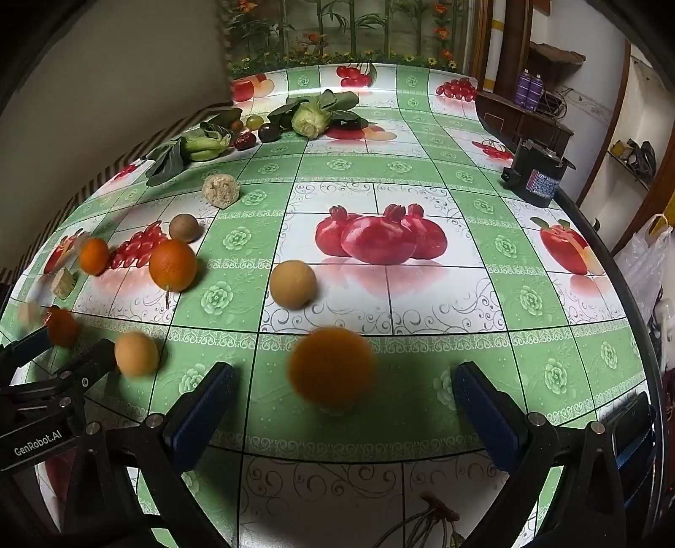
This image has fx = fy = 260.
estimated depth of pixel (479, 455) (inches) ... 3.4
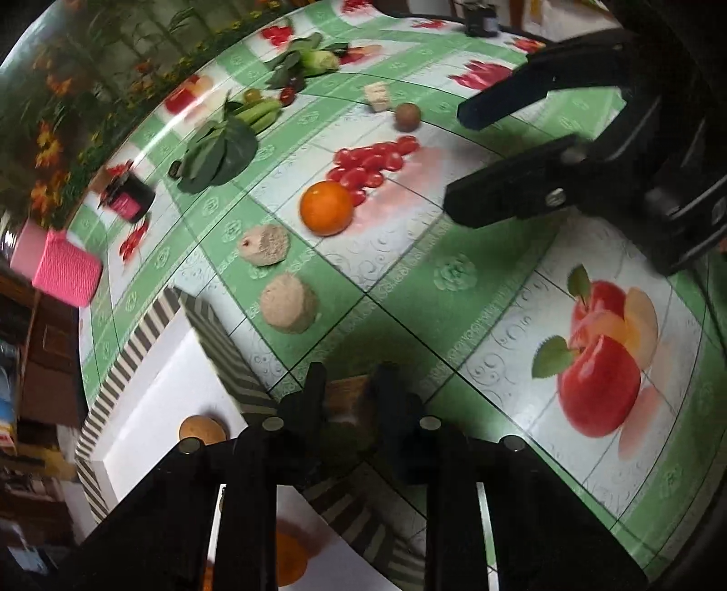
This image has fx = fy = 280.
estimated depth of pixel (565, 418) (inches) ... 3.6
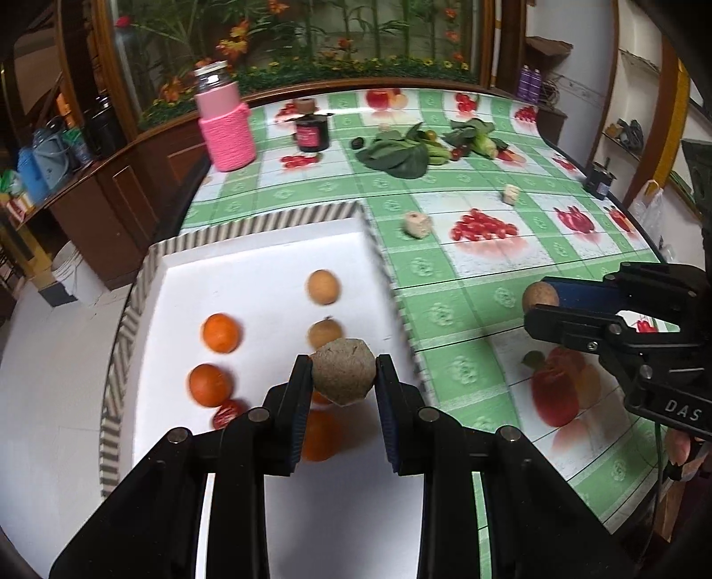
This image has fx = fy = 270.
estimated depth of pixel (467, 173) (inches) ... 14.0
